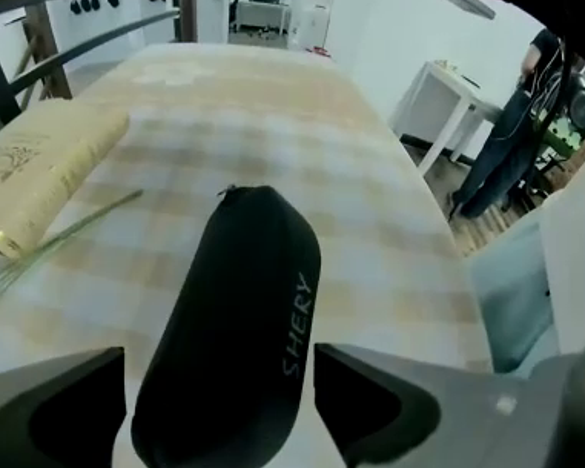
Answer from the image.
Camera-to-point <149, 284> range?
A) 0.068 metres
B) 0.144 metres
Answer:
B
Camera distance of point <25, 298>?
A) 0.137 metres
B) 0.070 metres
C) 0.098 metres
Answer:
C
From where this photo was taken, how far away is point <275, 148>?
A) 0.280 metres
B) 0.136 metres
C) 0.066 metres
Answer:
A
